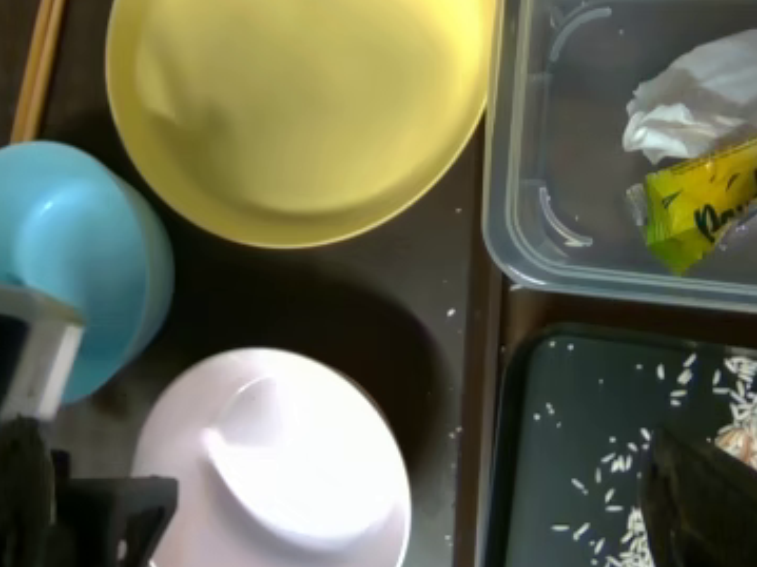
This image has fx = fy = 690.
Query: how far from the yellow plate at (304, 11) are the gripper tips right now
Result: Approx. 11 inches
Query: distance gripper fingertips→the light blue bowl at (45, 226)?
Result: Approx. 12 inches
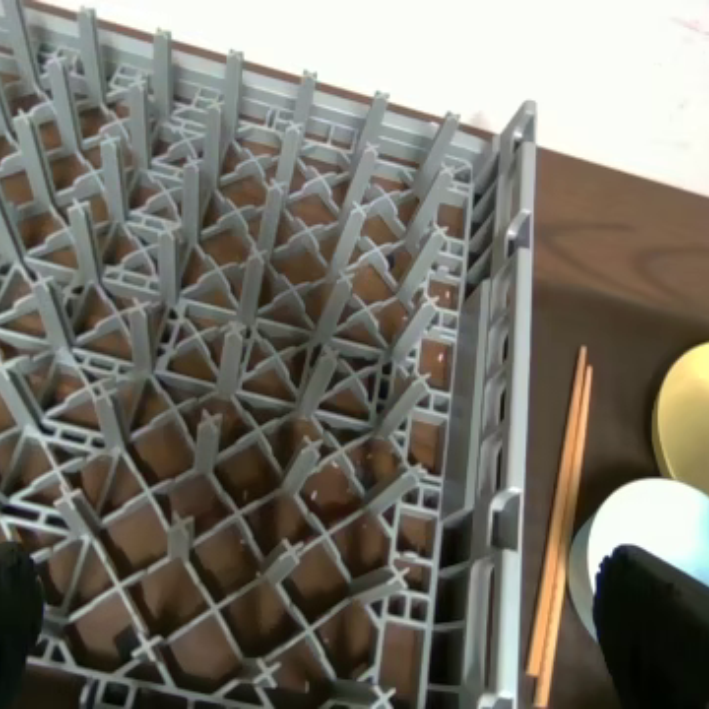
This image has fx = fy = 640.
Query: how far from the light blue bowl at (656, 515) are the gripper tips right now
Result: Approx. 15 inches
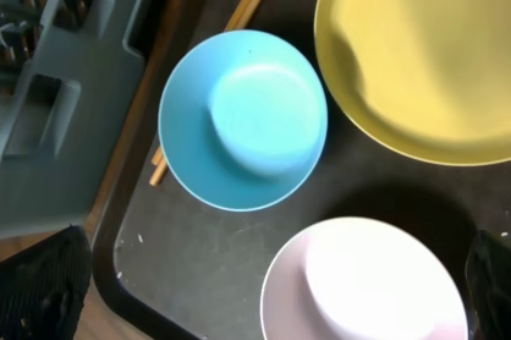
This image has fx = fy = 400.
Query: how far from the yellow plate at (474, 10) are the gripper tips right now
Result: Approx. 10 inches
